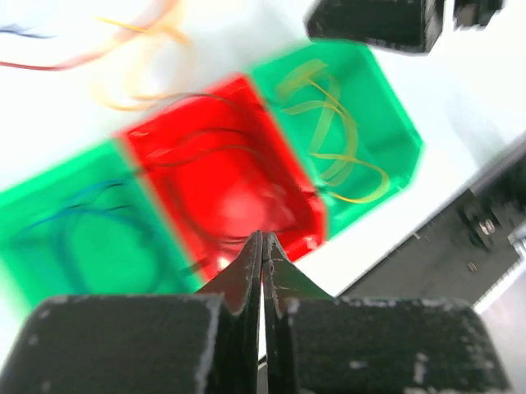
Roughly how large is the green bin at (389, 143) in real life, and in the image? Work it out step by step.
Actual span ≈ 17.4 cm
Edges: (304, 46), (381, 200)
Span in pixels = √((381 - 304)² + (200 - 46)²) = 172 px
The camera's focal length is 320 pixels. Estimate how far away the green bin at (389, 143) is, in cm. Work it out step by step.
Depth = focal length · actual span / span in pixels = 320 · 17.4 / 172 = 32.4 cm
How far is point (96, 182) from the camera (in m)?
0.298
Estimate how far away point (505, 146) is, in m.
0.433
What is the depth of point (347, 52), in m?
0.317
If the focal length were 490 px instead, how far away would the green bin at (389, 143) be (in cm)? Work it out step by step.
Depth = focal length · actual span / span in pixels = 490 · 17.4 / 172 = 49.6 cm
